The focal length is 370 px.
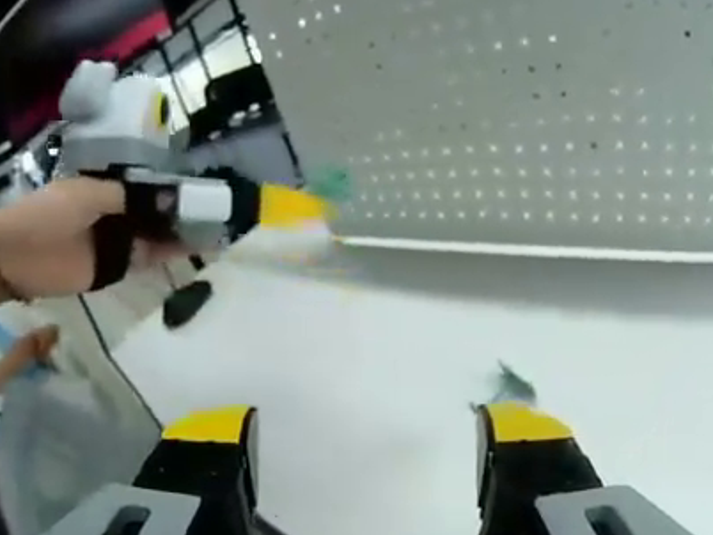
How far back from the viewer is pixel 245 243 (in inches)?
26.66

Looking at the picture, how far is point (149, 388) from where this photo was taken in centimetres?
40.5

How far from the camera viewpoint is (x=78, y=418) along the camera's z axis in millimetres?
386

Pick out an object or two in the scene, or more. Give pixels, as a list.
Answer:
- bench (680, 397)

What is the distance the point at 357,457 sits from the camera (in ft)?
0.872

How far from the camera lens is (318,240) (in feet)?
1.952

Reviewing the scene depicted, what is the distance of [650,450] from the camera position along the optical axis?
17.4cm

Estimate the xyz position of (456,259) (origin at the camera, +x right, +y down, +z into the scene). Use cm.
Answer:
(11.8, -0.8, 43.5)

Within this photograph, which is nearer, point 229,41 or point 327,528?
point 327,528

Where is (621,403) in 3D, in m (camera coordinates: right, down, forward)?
(0.194, 0.106, 0.215)

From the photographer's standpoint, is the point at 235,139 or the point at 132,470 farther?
the point at 235,139

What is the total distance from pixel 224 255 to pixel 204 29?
4.862 metres

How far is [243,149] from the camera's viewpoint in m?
2.434

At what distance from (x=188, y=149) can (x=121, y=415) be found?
286.8 cm

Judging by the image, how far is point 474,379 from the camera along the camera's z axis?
0.291 meters

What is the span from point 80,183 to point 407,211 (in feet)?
1.185

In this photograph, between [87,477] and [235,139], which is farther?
[235,139]

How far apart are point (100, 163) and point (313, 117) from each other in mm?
306
